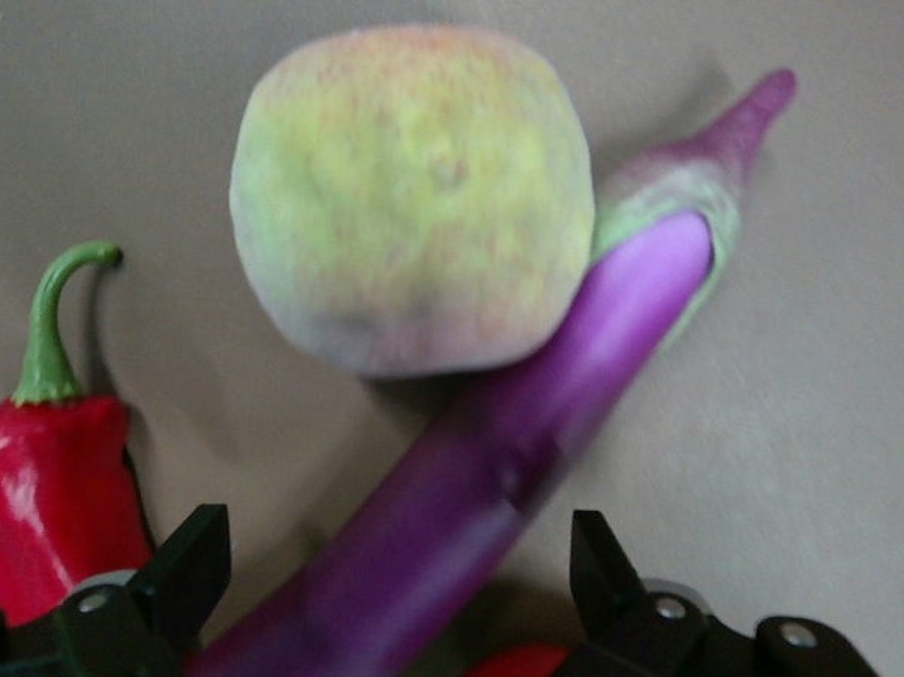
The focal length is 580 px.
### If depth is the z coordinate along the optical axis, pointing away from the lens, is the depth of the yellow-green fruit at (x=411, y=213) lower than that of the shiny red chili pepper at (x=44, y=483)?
Yes.

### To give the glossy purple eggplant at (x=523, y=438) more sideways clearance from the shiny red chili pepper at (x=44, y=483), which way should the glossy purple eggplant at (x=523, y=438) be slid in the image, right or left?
Right.

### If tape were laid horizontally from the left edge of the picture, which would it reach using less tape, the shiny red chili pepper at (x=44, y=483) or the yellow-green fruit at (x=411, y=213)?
The shiny red chili pepper.

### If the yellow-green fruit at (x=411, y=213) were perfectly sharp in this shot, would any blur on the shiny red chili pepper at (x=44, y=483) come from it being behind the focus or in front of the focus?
Behind the focus.

